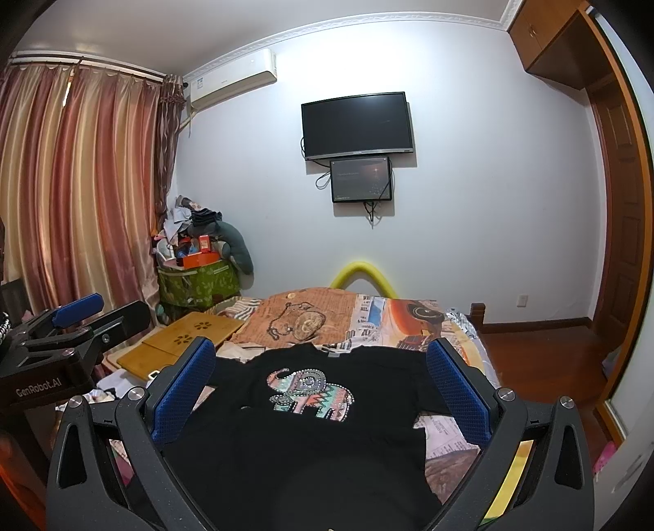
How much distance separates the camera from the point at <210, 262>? Looks like 1.727 m.
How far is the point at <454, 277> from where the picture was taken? Close to 1.557 m.
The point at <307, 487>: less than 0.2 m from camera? no
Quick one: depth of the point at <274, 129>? It's roughly 1.673 m from the lens.
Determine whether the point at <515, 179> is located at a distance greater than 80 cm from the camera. yes
